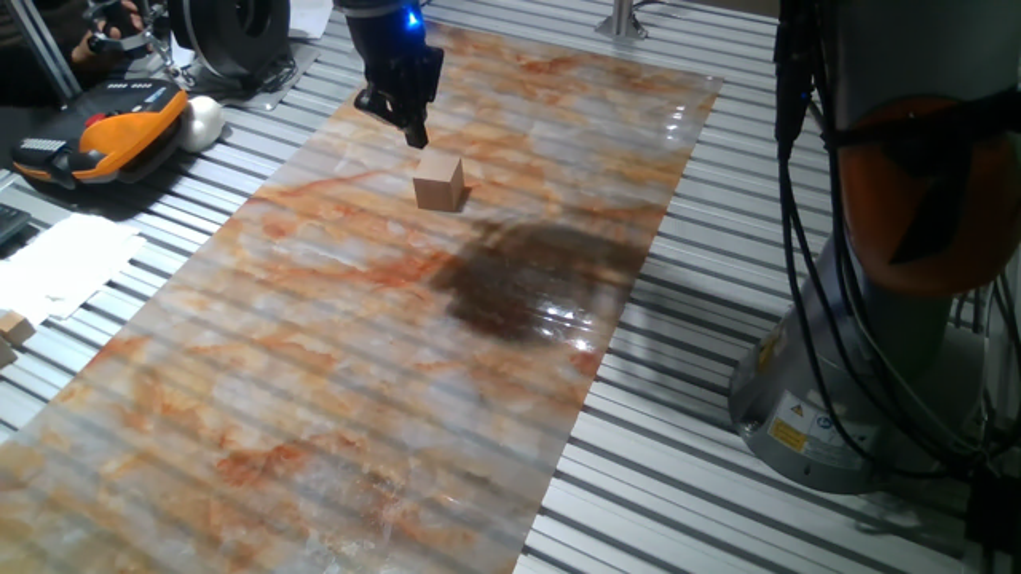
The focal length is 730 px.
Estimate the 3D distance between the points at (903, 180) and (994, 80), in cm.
7.5
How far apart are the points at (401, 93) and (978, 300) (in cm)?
55.2
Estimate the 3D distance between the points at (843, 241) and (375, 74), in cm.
46.4
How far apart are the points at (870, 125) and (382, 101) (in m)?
0.46
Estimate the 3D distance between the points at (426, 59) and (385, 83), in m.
0.08
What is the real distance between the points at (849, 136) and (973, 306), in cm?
14.6
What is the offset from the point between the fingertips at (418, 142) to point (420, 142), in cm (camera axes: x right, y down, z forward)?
0.4, 0.3, -1.6
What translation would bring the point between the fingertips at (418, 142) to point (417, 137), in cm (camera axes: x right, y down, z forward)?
0.1, -0.1, -2.1
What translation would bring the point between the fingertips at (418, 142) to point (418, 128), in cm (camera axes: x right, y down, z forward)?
0.3, -1.1, -2.6
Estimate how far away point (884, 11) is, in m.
0.45
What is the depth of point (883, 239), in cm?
50.5
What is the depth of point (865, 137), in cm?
49.1
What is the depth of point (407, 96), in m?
0.77
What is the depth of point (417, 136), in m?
0.82
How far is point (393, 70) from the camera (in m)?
0.75
